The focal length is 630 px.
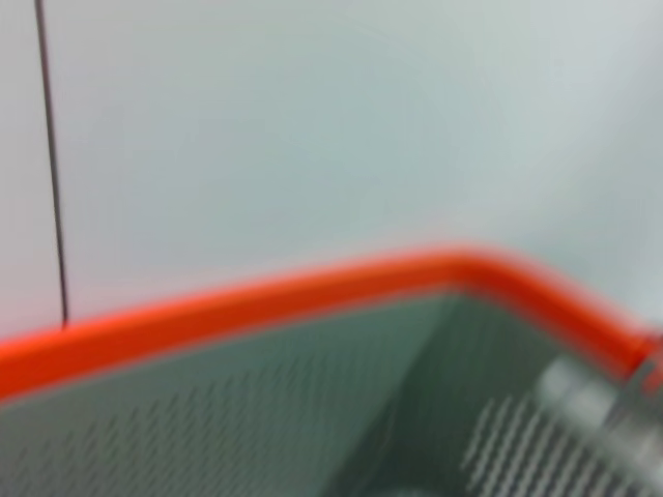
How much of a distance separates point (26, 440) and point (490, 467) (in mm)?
279

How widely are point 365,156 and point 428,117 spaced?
43mm

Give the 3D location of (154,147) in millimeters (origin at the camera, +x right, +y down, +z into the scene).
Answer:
(-71, -44, 266)

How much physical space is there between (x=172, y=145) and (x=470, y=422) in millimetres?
270

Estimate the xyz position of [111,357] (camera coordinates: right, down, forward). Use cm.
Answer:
(-9.8, 4.8, 29.1)

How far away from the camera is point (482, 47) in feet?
1.119

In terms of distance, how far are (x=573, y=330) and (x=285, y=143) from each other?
0.651 feet

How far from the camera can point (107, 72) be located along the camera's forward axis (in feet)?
0.792

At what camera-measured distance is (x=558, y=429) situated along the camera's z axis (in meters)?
0.373

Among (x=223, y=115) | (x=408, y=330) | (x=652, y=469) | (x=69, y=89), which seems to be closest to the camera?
(x=69, y=89)

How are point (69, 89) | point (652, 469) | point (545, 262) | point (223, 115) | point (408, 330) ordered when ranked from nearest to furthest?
point (69, 89) < point (223, 115) < point (652, 469) < point (408, 330) < point (545, 262)

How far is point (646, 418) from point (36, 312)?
302 mm

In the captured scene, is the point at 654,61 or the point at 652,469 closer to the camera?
the point at 652,469

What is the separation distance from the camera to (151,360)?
11.98 inches

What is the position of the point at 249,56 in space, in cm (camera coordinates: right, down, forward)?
(-3.2, -8.4, 26.9)

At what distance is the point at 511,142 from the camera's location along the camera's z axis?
39.2 cm

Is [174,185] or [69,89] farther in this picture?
[174,185]

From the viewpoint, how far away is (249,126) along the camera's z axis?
0.286 m

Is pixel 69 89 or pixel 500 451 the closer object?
pixel 69 89

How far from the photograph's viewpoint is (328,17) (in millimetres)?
281

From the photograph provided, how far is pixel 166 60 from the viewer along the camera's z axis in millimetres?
251

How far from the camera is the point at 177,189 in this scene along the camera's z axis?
0.282 m

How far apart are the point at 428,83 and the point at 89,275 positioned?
0.635 ft
